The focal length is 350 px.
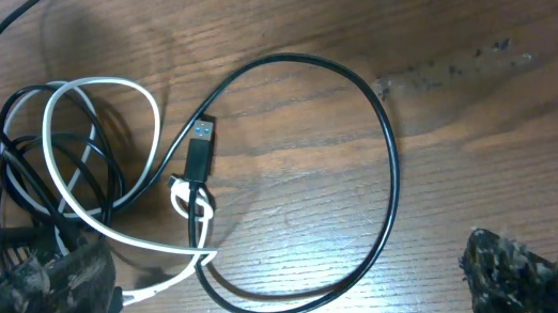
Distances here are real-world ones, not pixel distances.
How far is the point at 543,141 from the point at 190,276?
0.226 metres

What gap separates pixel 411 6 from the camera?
19.4cm

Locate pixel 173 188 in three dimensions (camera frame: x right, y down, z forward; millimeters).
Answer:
(-71, 22, 235)

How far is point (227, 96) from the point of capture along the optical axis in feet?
0.743

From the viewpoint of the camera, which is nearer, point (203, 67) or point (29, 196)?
point (203, 67)

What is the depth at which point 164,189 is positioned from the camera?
24.2 centimetres

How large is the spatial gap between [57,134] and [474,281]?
0.926ft

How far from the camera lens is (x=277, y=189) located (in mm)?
220

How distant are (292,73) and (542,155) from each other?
0.144 m

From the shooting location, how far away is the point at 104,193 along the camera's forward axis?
251 millimetres

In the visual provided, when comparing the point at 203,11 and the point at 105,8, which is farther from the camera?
the point at 105,8

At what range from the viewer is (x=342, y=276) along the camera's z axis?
21.0cm

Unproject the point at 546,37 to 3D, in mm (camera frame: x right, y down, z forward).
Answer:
(139, -62, 177)

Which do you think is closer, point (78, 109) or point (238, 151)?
point (238, 151)

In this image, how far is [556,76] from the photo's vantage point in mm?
176

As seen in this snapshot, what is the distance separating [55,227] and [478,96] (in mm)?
275

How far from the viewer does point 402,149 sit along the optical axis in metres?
0.198

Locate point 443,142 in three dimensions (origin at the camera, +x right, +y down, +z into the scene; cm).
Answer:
(9.1, -0.8, 19.2)

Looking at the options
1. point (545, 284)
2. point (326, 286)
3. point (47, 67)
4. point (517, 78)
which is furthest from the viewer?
point (47, 67)

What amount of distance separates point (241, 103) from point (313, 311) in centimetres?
13.9

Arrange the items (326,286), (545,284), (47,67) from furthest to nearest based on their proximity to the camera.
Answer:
(47,67)
(326,286)
(545,284)

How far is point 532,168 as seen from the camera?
0.181m

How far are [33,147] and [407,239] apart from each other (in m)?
0.279
